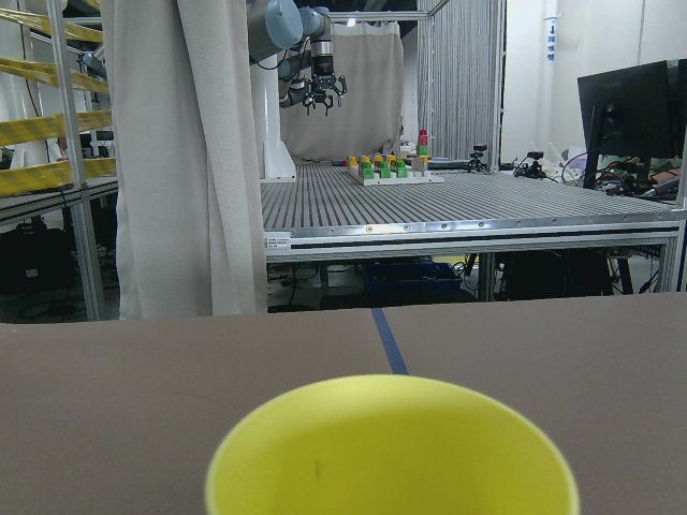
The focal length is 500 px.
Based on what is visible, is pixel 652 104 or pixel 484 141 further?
pixel 484 141

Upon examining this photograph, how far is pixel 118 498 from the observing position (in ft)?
0.744

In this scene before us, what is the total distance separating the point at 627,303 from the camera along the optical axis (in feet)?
1.485

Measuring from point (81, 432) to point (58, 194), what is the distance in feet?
6.260

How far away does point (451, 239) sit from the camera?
3.499 feet

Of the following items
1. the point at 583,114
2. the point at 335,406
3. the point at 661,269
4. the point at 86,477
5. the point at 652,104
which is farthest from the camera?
the point at 583,114

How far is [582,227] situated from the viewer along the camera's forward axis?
1072 mm

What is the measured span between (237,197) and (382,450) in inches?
31.23

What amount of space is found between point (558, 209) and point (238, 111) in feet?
2.462

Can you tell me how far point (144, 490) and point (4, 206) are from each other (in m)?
1.696

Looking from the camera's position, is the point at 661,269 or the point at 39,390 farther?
the point at 661,269

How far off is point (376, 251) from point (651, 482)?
826 mm

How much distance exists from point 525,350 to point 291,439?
0.270 metres

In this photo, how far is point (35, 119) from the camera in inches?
70.69

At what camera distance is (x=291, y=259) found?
103.2 centimetres

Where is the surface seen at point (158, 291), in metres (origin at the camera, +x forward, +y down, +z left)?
(0.943, 0.058, 0.350)

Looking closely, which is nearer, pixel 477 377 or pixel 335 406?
pixel 335 406

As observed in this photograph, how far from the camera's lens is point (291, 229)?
1.036 meters

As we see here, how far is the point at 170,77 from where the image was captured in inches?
34.99

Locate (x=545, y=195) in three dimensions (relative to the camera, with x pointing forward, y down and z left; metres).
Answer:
(1.399, -0.181, -0.565)

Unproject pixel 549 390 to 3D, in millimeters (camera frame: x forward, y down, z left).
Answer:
(309, 80, -127)

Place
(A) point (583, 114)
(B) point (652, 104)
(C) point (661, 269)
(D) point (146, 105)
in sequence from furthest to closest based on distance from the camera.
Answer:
(A) point (583, 114), (B) point (652, 104), (C) point (661, 269), (D) point (146, 105)

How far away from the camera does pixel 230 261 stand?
905 millimetres
